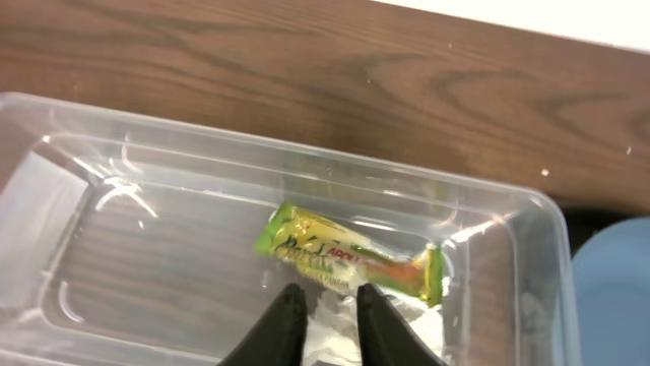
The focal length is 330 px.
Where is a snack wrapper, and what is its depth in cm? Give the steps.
Position in the image: (337, 257)
Opposite edges: (262, 234), (441, 285)
Apparent size = sqrt((441 - 262)^2 + (285 - 234)^2) = 186 px
Real size: about 13.2 cm
Depth = focal length * real size / apparent size = 330 * 13.2 / 186 = 23.4 cm
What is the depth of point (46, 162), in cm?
21.6
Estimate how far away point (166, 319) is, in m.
0.237
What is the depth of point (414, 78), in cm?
33.2
